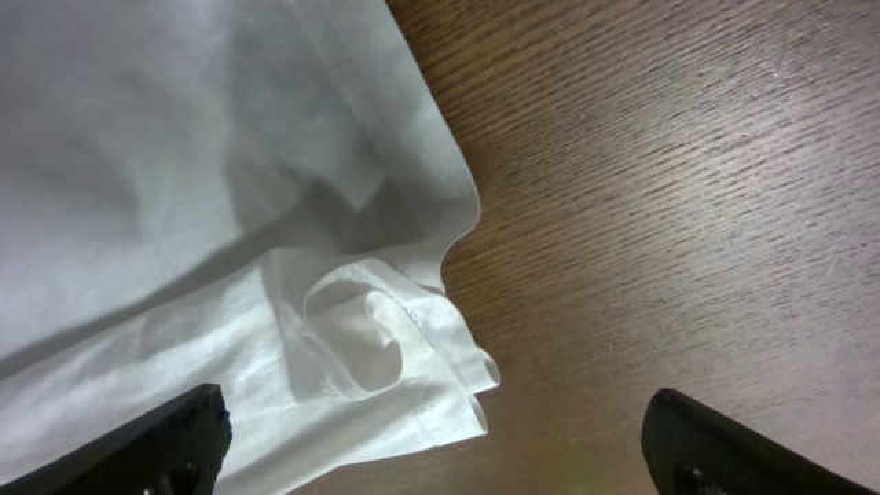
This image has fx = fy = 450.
Operator: how far to strafe and how far to raise or lower to aim at the shirt near column 206, row 206
A rough figure will do.
Robot: You'd go 7 centimetres left and 3 centimetres up.
Operator: After going 3 centimetres forward, am I still short of the shirt near column 206, row 206? (Y/N)
Robot: Y.
